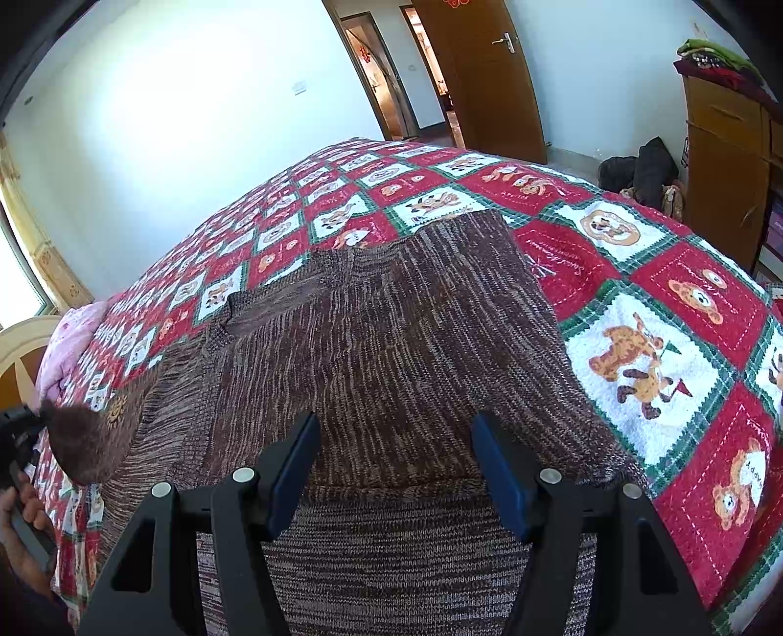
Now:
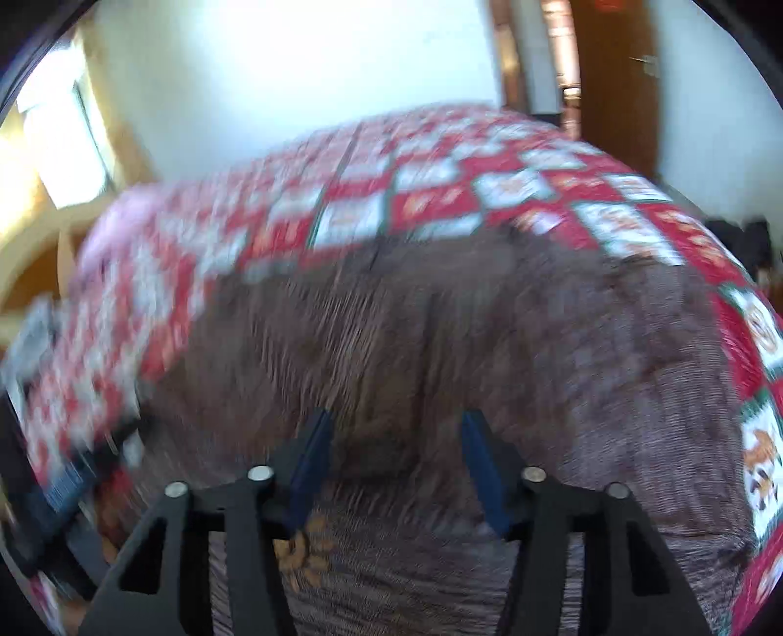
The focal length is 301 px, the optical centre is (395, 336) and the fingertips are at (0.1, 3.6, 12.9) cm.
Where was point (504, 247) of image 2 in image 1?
[313, 273]
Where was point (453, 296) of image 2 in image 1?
[265, 328]
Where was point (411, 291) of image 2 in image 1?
[244, 335]
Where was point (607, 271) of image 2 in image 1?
[388, 256]
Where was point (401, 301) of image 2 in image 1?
[234, 346]
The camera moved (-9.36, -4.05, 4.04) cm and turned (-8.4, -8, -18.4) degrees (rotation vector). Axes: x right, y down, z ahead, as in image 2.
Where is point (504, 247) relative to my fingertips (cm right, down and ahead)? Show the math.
Match in image 1: (313, 273)
Lens distortion: too large to triangulate
Depth by eye ≈ 21.2 cm
Right of the camera ≈ 8.4 cm
Down from the camera ≈ -6.8 cm
From the fingertips = (right, down, depth) − fingertips = (8.4, -6.8, 21.2) − (0.1, 3.6, 12.9) = (8.3, -10.4, 8.3) cm
Between the fingers? no
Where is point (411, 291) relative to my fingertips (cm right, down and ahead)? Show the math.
Match in image 1: (244, 335)
Lens distortion: too large to triangulate
Depth by eye ≈ 20.1 cm
Right of the camera = (x − centre x) × depth / focal length = (411 − 395) × 20.1 / 301 = 1.1 cm
Down from the camera = (y − centre y) × depth / focal length = (291 − 336) × 20.1 / 301 = -3.0 cm
From the fingertips = (right, down, depth) − fingertips = (1.1, -3.0, 20.1) − (0.1, 3.6, 12.9) = (1.0, -6.6, 7.2) cm
Between the fingers? no
